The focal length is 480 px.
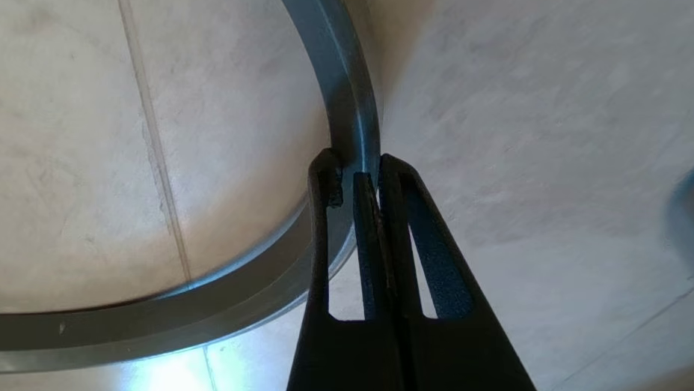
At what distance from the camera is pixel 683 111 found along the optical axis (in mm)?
174

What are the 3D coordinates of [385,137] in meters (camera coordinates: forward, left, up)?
(0.157, -0.012, 0.019)

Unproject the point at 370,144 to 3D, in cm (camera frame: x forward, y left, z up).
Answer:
(13.8, -0.7, 1.5)

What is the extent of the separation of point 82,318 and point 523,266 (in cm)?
20.9

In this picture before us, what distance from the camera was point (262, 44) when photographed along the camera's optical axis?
0.123 metres

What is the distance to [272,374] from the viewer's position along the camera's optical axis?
29.2 centimetres

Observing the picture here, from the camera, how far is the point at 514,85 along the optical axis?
148 mm

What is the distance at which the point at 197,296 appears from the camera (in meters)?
0.198

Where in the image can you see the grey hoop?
(335, 67)

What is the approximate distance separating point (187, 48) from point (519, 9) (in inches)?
3.36

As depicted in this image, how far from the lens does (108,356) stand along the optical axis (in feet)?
0.677

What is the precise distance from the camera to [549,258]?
0.251m

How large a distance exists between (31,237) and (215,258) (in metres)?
0.063

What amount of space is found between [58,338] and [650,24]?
240 mm

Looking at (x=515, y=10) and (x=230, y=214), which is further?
(x=230, y=214)

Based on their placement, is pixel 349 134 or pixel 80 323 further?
pixel 80 323

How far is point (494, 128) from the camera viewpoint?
0.532ft
